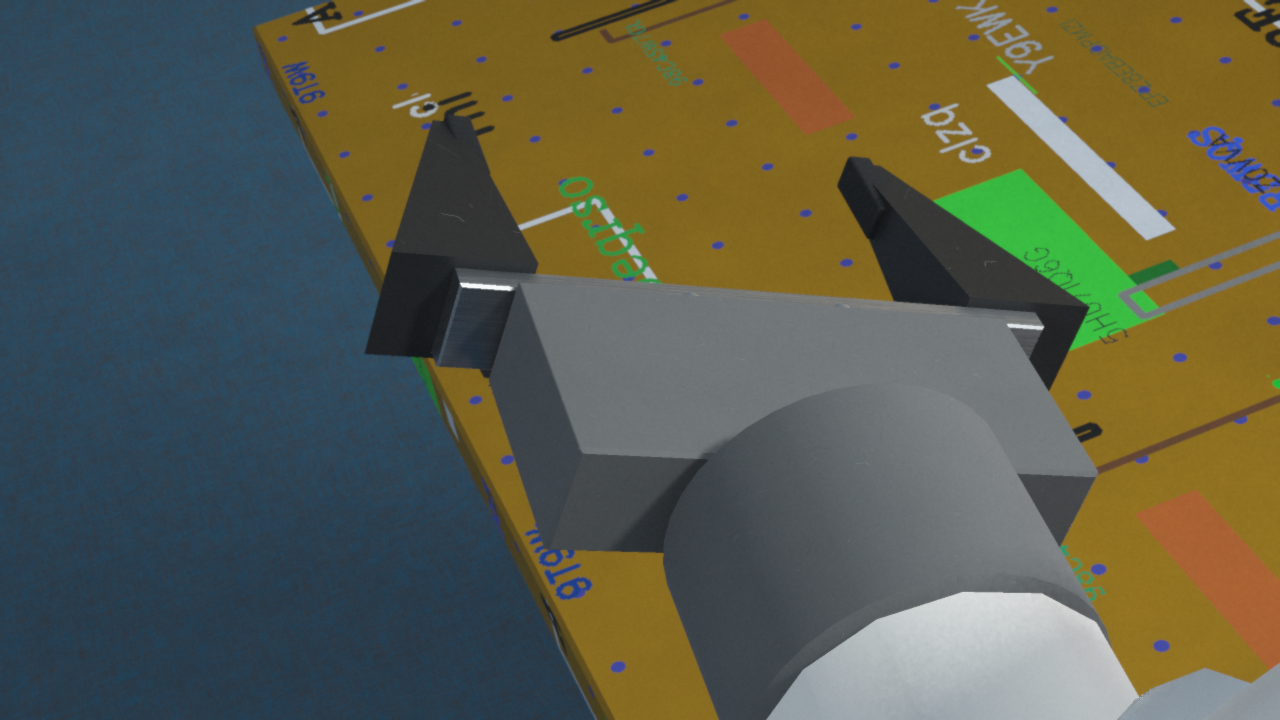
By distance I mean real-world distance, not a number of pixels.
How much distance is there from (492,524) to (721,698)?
1744mm

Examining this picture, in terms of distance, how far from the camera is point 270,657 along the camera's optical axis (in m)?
2.038

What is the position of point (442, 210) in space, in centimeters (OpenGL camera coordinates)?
(-4.0, 3.0, -45.8)

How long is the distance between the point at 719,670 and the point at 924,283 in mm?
140

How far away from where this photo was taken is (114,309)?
2.494 m

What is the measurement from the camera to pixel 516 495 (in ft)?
2.920

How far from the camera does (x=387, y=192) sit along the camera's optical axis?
106.9 centimetres

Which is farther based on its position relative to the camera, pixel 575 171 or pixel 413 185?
pixel 575 171

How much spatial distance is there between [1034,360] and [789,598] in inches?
5.60

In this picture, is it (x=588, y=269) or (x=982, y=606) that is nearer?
(x=982, y=606)

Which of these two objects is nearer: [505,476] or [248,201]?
[505,476]

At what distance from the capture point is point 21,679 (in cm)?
206.8

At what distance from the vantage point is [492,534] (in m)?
2.116

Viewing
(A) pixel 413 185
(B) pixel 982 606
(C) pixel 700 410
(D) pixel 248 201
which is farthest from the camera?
(D) pixel 248 201

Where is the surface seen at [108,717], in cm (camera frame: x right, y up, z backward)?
(-47.2, -31.8, -201.3)

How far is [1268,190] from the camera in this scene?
962mm

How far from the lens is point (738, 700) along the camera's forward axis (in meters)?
0.383

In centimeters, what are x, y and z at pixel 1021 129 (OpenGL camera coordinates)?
(17.3, 10.4, -102.6)

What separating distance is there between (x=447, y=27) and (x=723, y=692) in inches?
32.65

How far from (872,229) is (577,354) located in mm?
121

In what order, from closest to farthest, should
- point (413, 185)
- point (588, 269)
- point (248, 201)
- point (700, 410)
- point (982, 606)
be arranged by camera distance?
point (982, 606), point (700, 410), point (413, 185), point (588, 269), point (248, 201)

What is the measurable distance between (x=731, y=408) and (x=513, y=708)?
1550 millimetres

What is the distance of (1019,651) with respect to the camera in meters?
0.360
